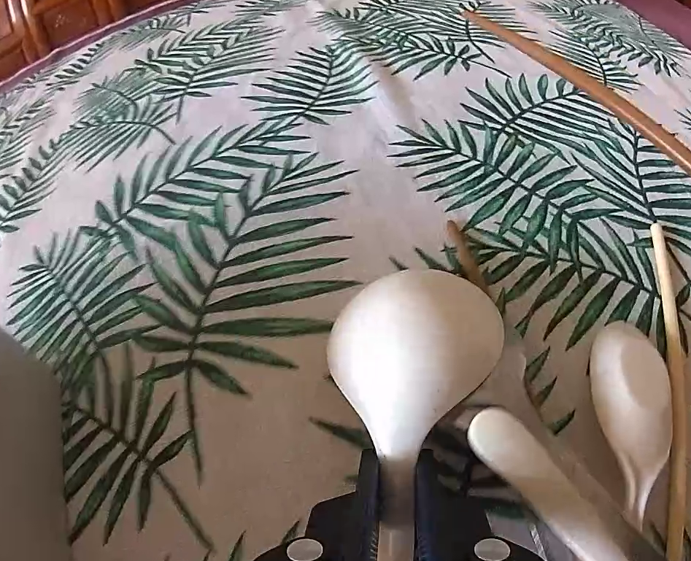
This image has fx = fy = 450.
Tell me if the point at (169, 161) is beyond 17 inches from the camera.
no

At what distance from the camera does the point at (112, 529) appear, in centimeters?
11.6 centimeters

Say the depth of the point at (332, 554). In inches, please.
2.9 inches

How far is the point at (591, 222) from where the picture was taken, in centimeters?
17.3 centimeters

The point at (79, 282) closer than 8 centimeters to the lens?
no

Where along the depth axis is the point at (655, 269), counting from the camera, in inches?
6.1 inches

